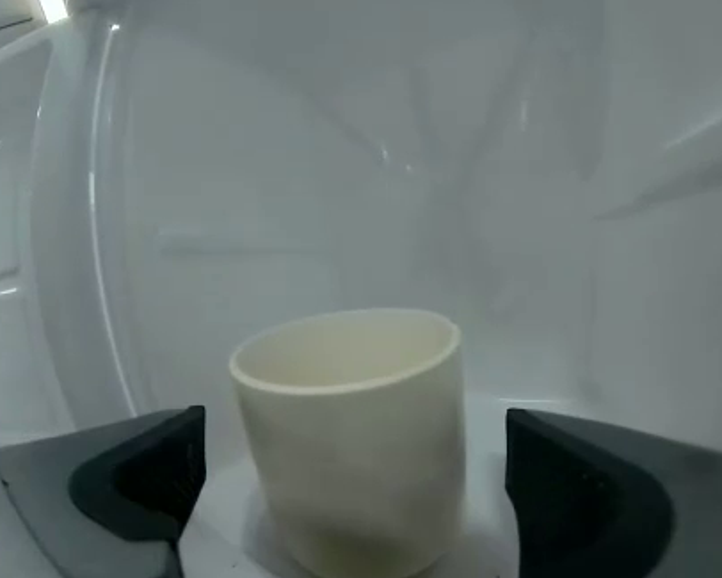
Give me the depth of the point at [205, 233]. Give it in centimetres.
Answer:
approximately 16.5cm
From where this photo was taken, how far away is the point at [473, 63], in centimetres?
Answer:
approximately 16.6cm
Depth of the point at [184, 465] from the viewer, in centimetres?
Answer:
approximately 5.8cm
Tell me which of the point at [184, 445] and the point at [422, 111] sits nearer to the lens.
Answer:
the point at [184, 445]
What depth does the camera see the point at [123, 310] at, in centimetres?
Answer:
approximately 13.0cm
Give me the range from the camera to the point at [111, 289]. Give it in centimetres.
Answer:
approximately 12.5cm
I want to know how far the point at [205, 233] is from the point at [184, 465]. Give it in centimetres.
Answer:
approximately 14.9cm
